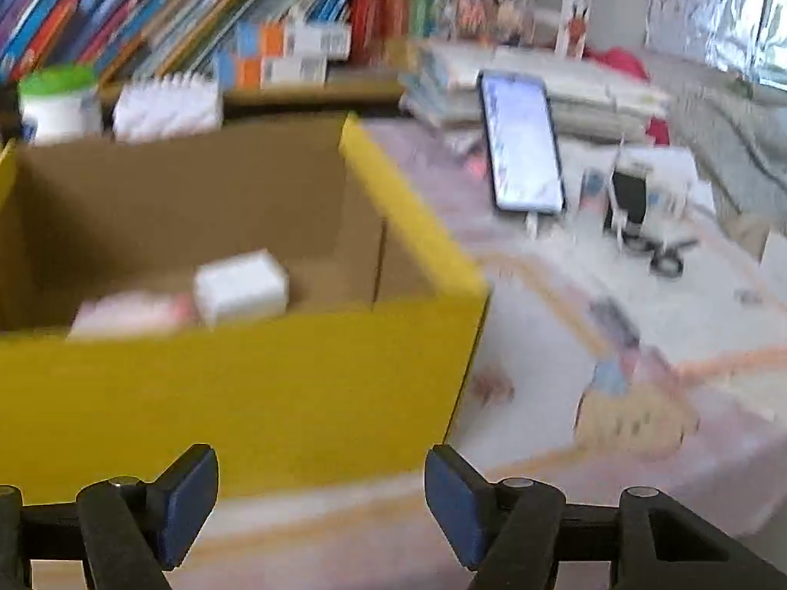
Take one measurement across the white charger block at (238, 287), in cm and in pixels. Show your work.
Physical size ≈ 6.4 cm
Opposite edges: (194, 295), (288, 279)
Size in the image = √((288 - 194)² + (295 - 279)²) = 95 px
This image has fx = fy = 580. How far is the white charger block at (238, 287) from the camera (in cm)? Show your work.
Distance from the camera = focal length × physical size / size in the image = 580 × 6.4 / 95 = 39.1 cm
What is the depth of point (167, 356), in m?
0.21
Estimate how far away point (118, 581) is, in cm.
6.4
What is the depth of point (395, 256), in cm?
31.1
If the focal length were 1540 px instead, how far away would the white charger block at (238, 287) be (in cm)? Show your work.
Distance from the camera = focal length × physical size / size in the image = 1540 × 6.4 / 95 = 103.7 cm
